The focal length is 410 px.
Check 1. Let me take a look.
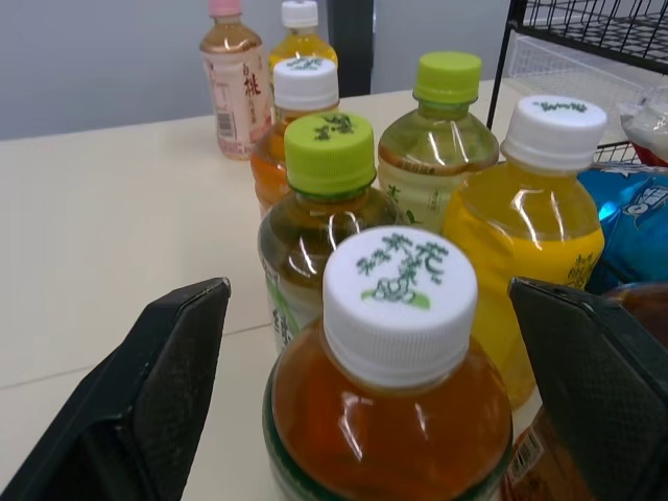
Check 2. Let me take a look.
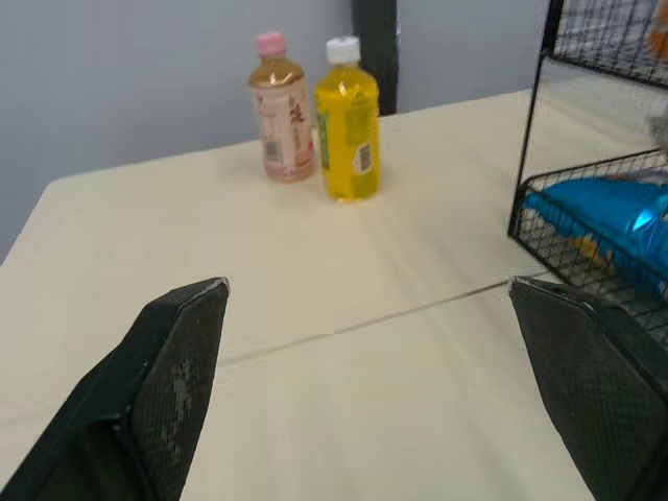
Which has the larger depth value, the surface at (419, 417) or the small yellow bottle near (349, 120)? the small yellow bottle near (349, 120)
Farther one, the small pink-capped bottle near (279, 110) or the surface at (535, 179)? the small pink-capped bottle near (279, 110)
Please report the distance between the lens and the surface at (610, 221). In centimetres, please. 26.8 centimetres
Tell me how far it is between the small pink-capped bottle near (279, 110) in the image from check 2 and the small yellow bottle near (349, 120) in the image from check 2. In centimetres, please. 9.2 centimetres
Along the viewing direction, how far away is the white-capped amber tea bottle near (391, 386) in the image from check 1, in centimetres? 7.8 centimetres
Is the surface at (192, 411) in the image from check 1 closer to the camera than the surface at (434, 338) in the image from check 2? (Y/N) Y
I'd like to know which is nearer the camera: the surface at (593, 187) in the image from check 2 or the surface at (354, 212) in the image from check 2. the surface at (593, 187) in the image from check 2
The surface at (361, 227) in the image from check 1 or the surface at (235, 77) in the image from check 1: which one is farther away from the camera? the surface at (235, 77) in the image from check 1
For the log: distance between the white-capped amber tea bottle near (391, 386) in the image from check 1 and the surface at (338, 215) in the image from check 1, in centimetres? 7.2 centimetres
